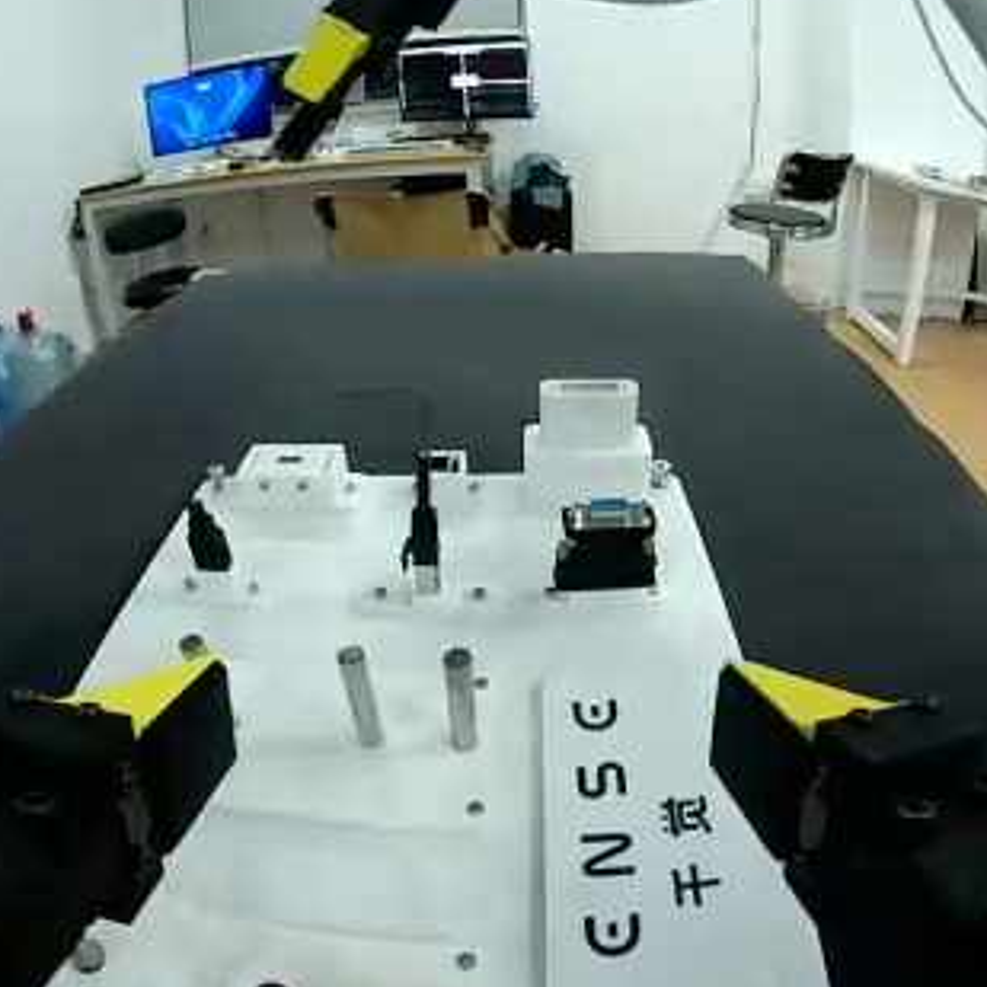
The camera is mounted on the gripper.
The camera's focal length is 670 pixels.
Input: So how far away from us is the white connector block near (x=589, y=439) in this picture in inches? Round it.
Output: 12
